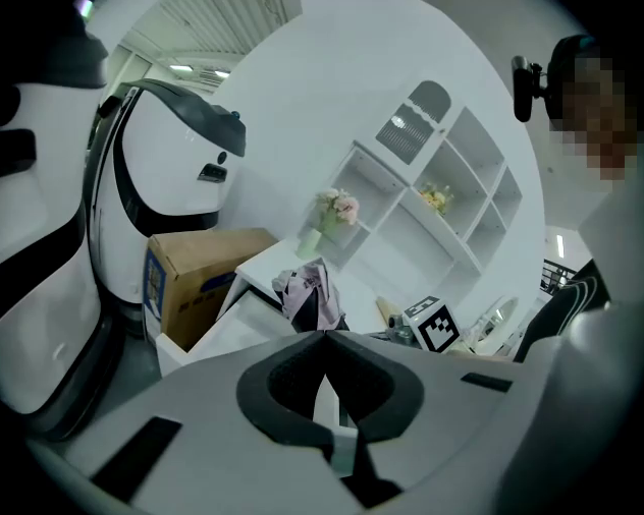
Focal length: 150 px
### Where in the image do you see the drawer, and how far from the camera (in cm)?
column 242, row 313, 43.2 cm

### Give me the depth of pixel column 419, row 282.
97.3 cm.

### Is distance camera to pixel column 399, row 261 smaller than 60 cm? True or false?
False.

